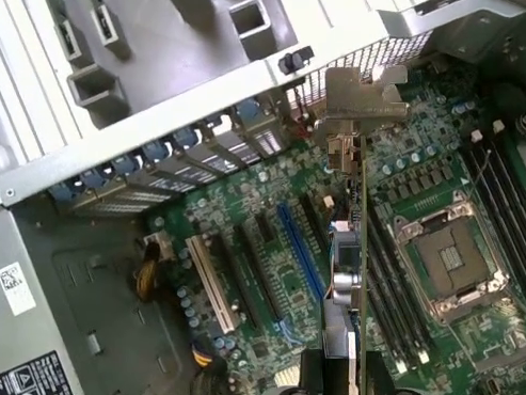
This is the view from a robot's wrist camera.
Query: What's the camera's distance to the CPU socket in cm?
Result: about 36.0 cm
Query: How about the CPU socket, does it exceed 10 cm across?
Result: no
